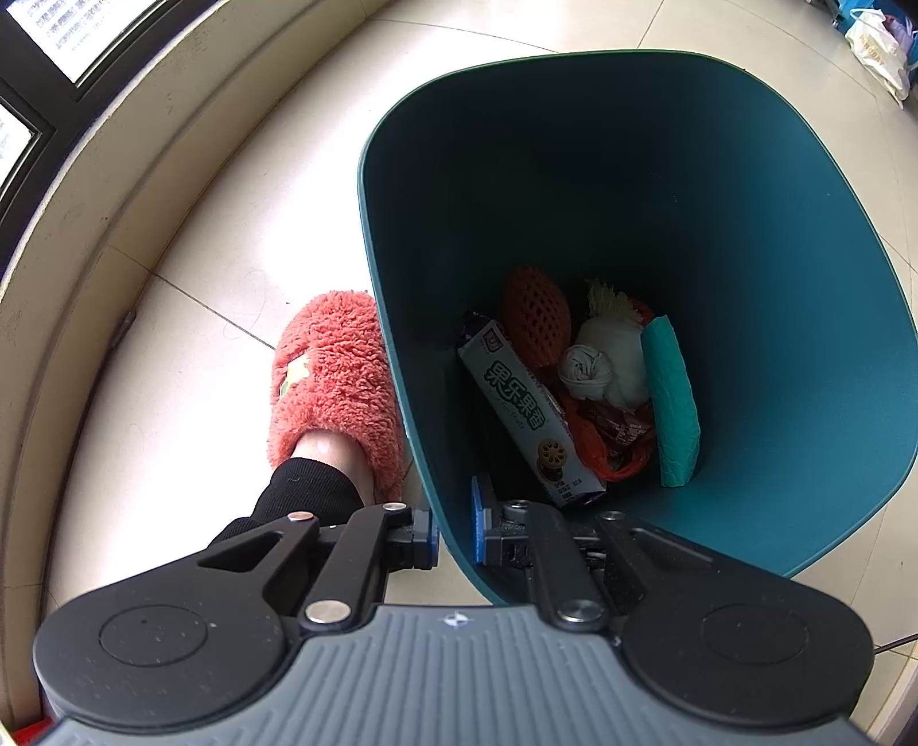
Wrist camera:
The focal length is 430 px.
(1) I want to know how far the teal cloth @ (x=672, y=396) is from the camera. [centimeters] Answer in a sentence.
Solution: In camera coordinates, the teal cloth @ (x=672, y=396) has a depth of 30.6 cm.
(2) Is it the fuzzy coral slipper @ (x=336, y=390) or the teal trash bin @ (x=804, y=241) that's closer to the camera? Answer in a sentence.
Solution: Between the fuzzy coral slipper @ (x=336, y=390) and the teal trash bin @ (x=804, y=241), the one that comes first in depth is the teal trash bin.
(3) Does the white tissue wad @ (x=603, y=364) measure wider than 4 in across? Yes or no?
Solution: no
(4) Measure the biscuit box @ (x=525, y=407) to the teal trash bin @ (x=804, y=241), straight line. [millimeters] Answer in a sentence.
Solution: The biscuit box @ (x=525, y=407) and the teal trash bin @ (x=804, y=241) sit about 250 mm from each other.
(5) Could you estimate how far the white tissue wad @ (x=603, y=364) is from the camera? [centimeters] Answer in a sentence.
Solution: The white tissue wad @ (x=603, y=364) is at a depth of 33.7 cm.
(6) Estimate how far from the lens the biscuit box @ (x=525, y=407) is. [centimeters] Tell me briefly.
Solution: The biscuit box @ (x=525, y=407) sits 35.6 cm from the camera.
